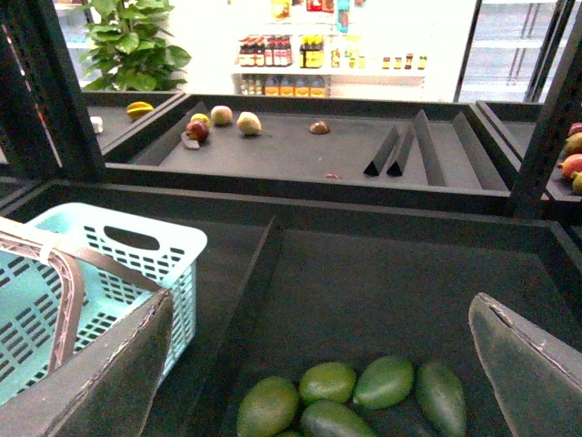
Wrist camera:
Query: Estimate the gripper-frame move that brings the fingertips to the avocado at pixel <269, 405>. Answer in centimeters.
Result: 3.6 centimeters to the left, 36.0 centimeters down, 20.4 centimeters forward
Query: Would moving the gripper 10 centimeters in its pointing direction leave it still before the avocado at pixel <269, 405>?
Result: yes
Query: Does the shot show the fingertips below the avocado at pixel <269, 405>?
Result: no
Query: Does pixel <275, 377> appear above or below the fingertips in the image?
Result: below
